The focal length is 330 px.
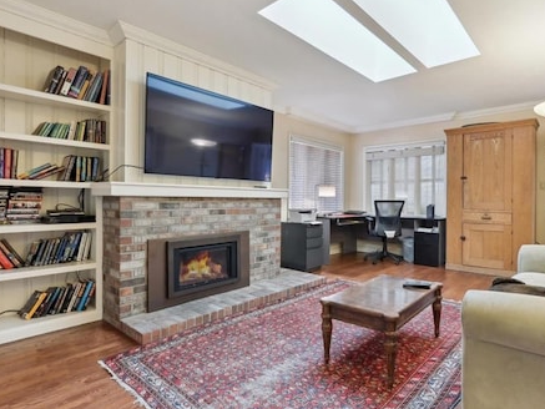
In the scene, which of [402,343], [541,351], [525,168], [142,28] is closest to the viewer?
[541,351]

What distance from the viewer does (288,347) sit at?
90.4 inches

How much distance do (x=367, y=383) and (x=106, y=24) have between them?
10.4 feet

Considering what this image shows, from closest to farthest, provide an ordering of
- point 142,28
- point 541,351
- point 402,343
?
1. point 541,351
2. point 402,343
3. point 142,28

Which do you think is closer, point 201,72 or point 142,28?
point 142,28

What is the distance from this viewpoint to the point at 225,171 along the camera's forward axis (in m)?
3.41

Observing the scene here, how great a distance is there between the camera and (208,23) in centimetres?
262

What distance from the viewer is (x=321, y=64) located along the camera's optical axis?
10.7 ft

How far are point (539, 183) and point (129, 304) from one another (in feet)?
16.7

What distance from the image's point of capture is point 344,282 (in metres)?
3.86

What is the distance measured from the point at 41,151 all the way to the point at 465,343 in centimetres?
322

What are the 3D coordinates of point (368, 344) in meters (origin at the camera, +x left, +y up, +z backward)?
(-0.68, -0.97, -2.28)

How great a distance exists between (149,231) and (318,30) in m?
2.27

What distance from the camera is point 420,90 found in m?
3.91

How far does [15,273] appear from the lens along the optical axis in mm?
2558

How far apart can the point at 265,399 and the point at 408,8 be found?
9.61ft

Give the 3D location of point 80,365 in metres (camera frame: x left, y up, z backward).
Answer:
(1.16, -0.98, -2.20)

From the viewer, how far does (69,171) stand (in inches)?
114

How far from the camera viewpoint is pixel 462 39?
9.18ft

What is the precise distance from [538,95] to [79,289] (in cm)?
550

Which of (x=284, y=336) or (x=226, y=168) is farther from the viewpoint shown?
(x=226, y=168)

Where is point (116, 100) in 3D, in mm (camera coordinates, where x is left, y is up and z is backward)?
(1294, 886, -2897)

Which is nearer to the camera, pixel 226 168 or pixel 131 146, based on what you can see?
pixel 131 146
